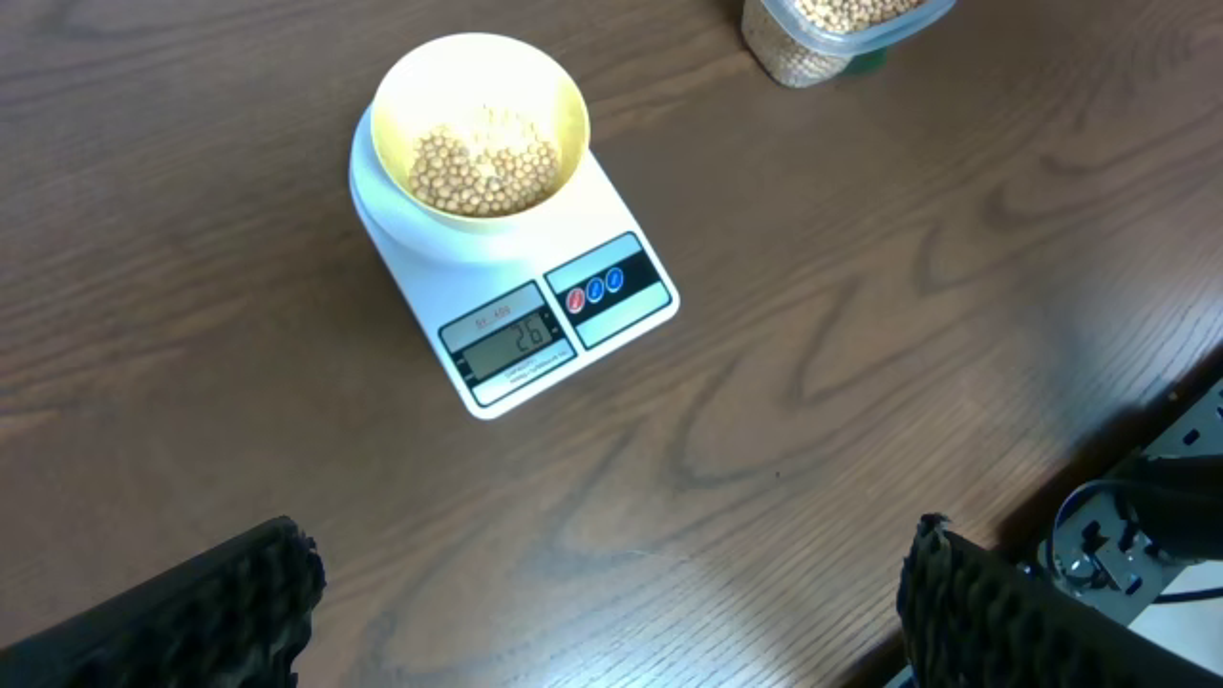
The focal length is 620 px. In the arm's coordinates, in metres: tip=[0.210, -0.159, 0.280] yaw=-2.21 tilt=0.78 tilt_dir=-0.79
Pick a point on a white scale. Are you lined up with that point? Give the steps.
White scale: pixel (532, 297)
Going straight down, the gripper lands at: (540, 548)
Offset right in the picture ≈ -0.013 m
Offset up in the picture ≈ 0.147 m
Picture right, in the arm's axes = (cos(yaw), sin(yaw)) = (cos(-2.21), sin(-2.21)) = (-0.597, -0.803)
Picture up, in the arm's axes = (-sin(yaw), cos(yaw)) = (0.803, -0.597)
Move = offset right × picture right + offset up × picture up = -0.013 × (-0.597, -0.803) + 0.147 × (0.803, -0.597) = (0.126, -0.077) m
Target = tip + move = (0.210, -0.159) + (0.126, -0.077) = (0.336, -0.236) m
Distance to move = √(0.126² + (-0.077)²) = 0.148 m
Lined up (within 0.02 m)? 0.148 ≥ 0.02, so no
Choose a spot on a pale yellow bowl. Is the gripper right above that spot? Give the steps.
Pale yellow bowl: pixel (469, 73)
Going straight down, the gripper lands at: (540, 548)
Offset right in the picture ≈ -0.058 m
Offset up in the picture ≈ 0.269 m
Picture right, in the arm's axes = (cos(yaw), sin(yaw)) = (cos(-2.21), sin(-2.21)) = (-0.597, -0.803)
Picture up, in the arm's axes = (-sin(yaw), cos(yaw)) = (0.803, -0.597)
Move = offset right × picture right + offset up × picture up = -0.058 × (-0.597, -0.803) + 0.269 × (0.803, -0.597) = (0.251, -0.114) m
Target = tip + move = (0.210, -0.159) + (0.251, -0.114) = (0.461, -0.273) m
Distance to move = √(0.251² + (-0.114)²) = 0.276 m
Lined up (within 0.02 m)? 0.276 ≥ 0.02, so no
